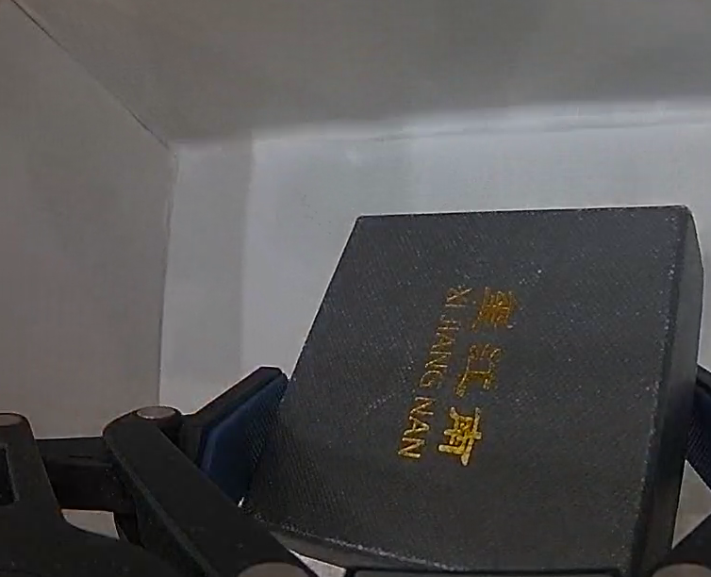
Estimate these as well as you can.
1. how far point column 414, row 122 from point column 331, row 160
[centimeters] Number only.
2.8
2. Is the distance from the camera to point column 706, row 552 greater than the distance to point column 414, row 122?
no
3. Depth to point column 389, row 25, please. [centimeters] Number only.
16.6
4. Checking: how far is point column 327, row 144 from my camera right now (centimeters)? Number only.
21.7
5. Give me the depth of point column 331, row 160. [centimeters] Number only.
21.5
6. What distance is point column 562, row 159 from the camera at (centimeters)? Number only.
19.6
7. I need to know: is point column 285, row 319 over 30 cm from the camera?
no
